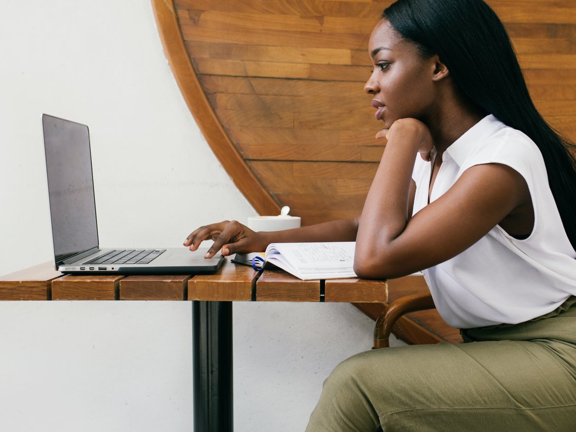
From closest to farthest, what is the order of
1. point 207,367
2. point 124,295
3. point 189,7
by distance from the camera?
1. point 124,295
2. point 207,367
3. point 189,7

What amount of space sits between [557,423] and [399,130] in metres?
0.54

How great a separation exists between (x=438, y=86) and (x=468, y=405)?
1.88 feet

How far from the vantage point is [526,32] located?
73.6 inches

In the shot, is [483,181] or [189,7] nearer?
[483,181]

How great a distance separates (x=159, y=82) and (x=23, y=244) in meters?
0.55

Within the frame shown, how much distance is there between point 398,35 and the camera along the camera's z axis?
1.24 m

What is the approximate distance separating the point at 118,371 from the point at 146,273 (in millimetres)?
813

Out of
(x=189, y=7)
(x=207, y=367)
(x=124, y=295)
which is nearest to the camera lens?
(x=124, y=295)

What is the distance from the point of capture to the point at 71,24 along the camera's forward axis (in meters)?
1.82

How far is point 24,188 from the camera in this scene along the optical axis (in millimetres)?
1826

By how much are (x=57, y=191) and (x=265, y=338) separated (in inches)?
29.8

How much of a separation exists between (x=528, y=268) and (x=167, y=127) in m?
1.05

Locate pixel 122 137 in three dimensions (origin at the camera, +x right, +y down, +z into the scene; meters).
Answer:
(-0.43, -0.20, 1.83)

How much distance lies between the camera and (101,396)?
1856 mm

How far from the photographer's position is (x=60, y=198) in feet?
4.32

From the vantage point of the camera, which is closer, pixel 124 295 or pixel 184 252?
pixel 124 295

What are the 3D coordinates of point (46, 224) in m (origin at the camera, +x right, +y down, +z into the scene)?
(-0.62, 0.02, 1.84)

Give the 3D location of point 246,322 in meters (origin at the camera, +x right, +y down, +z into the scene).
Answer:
(-0.11, 0.28, 1.85)

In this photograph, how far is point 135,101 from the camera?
1.82m

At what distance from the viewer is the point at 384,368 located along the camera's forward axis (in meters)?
1.00

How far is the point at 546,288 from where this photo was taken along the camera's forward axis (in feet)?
3.68

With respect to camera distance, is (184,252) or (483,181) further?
(184,252)
